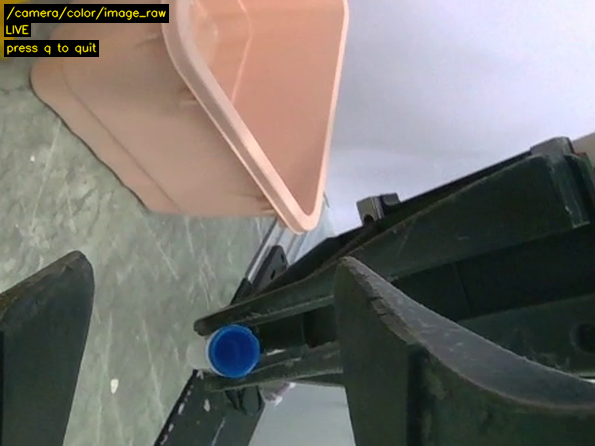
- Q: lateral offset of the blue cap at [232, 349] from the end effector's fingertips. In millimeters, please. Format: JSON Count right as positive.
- {"right_mm": 6}
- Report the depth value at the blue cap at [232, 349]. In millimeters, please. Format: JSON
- {"estimate_mm": 163}
